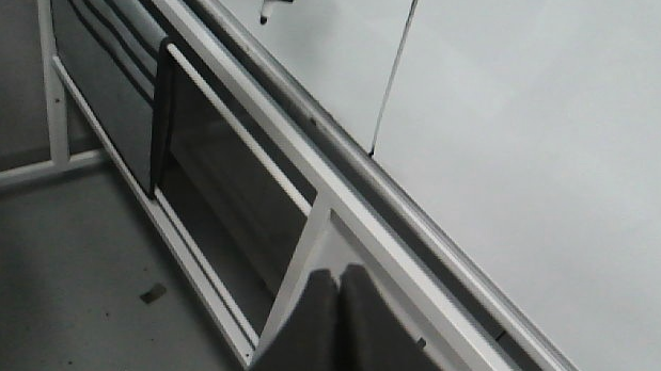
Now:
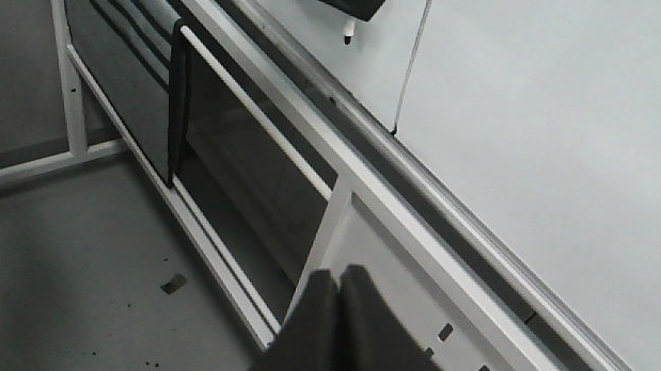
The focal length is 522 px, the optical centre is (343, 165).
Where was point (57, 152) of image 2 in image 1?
[38, 161]
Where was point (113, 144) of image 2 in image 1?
[95, 154]
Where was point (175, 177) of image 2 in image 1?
[157, 188]
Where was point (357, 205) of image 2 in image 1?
[335, 221]
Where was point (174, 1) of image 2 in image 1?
[161, 20]
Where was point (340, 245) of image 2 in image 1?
[319, 261]
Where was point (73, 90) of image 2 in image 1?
[57, 100]
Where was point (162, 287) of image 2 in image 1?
[141, 296]
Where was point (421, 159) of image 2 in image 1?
[397, 180]
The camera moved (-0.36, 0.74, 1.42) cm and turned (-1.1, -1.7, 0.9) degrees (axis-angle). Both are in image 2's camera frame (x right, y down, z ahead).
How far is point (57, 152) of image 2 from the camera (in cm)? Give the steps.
In image 1: (38, 161)
Lens distortion: small
With the camera's turn undone = (38, 161) rotated by (1.1, 1.7, -0.9) degrees = (58, 156)
Disparity in y = 156 − 152 = 4 px, too small to triangulate
Depth ≈ 123.8 cm
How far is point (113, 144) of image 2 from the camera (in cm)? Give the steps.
In image 1: (95, 154)
Lens distortion: small
With the camera's turn undone = (95, 154) rotated by (1.1, 1.7, -0.9) degrees = (113, 148)
Disparity in y = 148 − 144 = 4 px, too small to triangulate
Depth ≈ 129.6 cm
